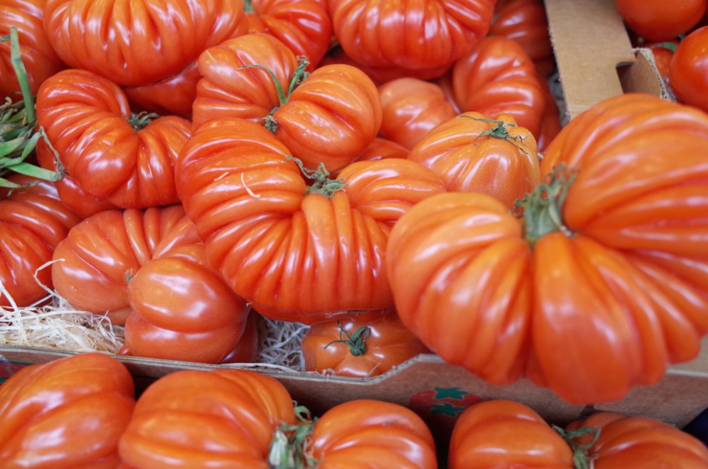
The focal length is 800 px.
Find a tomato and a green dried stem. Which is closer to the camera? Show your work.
Tomato: pixel (293, 221), depth ~ 37.7 cm
Green dried stem: pixel (546, 205), depth ~ 32.6 cm
Compare the depths: 32.6 < 37.7
Answer: green dried stem
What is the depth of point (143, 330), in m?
0.415
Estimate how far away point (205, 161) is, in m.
0.388
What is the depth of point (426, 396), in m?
0.388
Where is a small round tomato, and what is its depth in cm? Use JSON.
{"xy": [359, 346], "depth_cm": 41.0}
